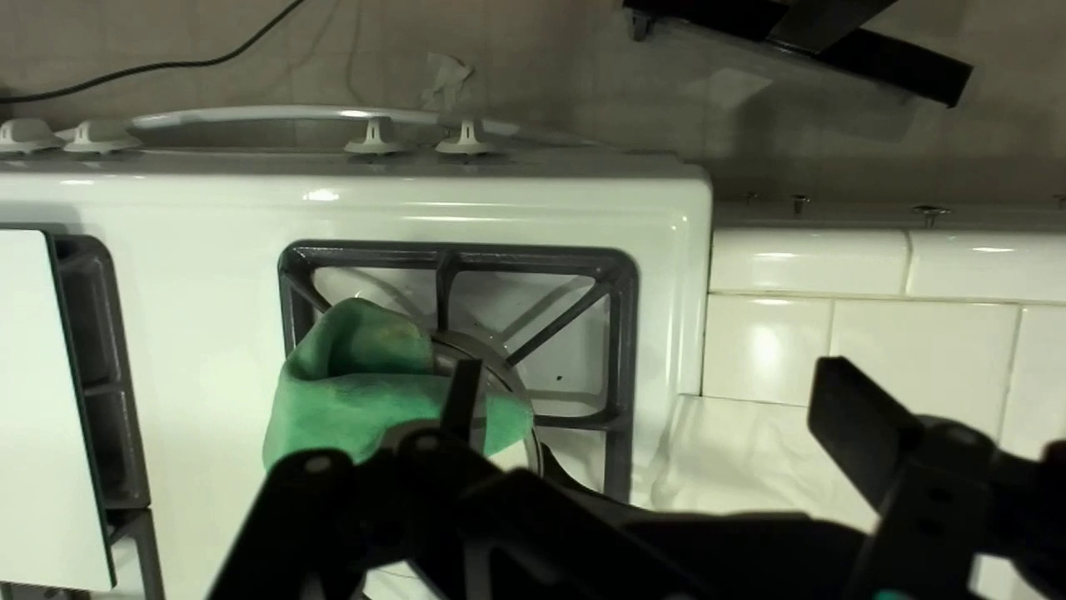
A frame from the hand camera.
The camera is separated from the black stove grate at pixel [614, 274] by 42 cm.
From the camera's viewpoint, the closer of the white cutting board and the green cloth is the green cloth.
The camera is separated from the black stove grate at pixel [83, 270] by 47 cm.
